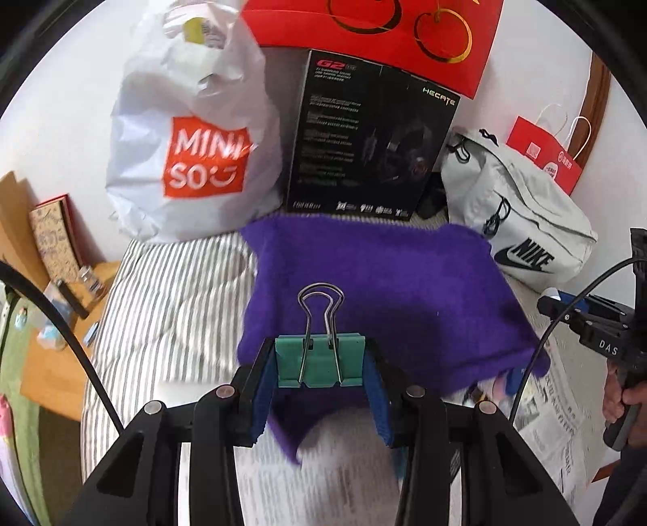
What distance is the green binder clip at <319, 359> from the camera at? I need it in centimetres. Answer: 10.6
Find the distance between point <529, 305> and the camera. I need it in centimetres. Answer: 32.7
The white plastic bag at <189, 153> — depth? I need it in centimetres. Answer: 19.0
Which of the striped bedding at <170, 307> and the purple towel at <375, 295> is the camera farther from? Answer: purple towel
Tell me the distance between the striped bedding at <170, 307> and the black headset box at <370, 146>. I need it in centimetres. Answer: 30.9
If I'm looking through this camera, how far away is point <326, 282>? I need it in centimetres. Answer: 27.3
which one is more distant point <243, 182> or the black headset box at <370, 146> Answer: black headset box at <370, 146>
